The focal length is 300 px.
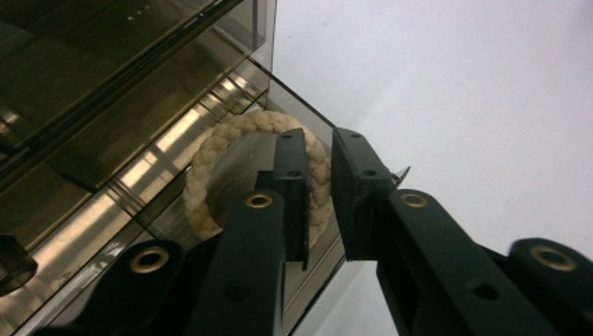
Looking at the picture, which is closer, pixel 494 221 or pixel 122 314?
pixel 122 314

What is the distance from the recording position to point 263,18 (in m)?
0.104

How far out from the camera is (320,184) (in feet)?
0.343

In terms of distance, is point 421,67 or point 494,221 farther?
point 421,67

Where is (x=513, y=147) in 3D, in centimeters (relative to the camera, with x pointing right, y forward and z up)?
(11.8, 16.3, 1.1)

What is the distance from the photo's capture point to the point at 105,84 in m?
0.069

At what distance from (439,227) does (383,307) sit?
0.081 metres

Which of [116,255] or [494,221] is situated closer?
[116,255]

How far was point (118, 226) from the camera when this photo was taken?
0.407ft

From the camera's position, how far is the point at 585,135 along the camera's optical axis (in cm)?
17.1

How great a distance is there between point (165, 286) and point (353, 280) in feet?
0.314

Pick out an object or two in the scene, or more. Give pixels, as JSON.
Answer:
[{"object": "braided rope ring", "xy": [210, 185]}]

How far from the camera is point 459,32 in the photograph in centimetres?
18.6

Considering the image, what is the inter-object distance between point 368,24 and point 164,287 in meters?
0.178

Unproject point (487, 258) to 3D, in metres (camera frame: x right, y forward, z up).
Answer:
(0.035, 0.055, -0.016)

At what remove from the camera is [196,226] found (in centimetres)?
10.3

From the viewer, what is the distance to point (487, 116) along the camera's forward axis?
0.168m

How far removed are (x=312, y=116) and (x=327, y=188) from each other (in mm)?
58
